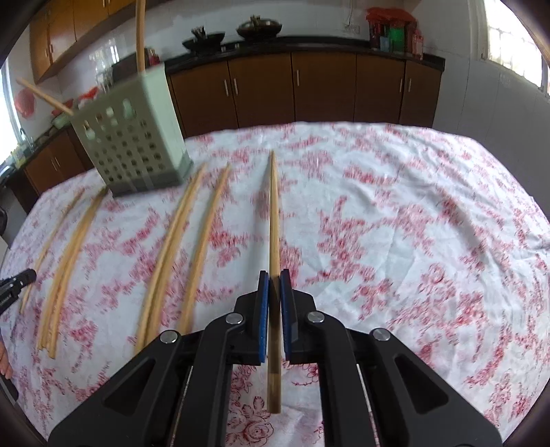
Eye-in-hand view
Where along the depth axis is the spot at pixel (361,77), counting from the camera?
a) 148 inches
b) 78 inches
c) 41 inches
d) 279 inches
c) 41 inches
Where along the depth axis is the spot at pixel (272,260), counting from the camera?
a) 5 inches
b) 15 inches
c) 11 inches
d) 8 inches
a) 5 inches
Where along the depth axis is the spot at pixel (236,273), counting from the camera?
a) 6 inches
b) 3 inches
a) 6 inches
Where along the depth axis is the spot at pixel (338,314), counting from the camera?
a) 8 inches
b) 5 inches
c) 3 inches
d) 2 inches
b) 5 inches
Where along the depth axis is the spot at pixel (202,253), counting from the camera?
a) 25 inches
b) 3 inches
c) 13 inches
d) 6 inches
d) 6 inches
Where along the depth axis is the spot at pixel (454,222), counting from the camera?
a) 9 inches
b) 6 inches
b) 6 inches
is the spot at pixel (178,346) closer than 1.6 inches to the camera
a) No
b) Yes
a) No
Distance, the spot at pixel (202,253) to the spot at pixel (338,314)?
a) 2 inches
b) 1 inch
c) 8 inches
d) 4 inches
d) 4 inches
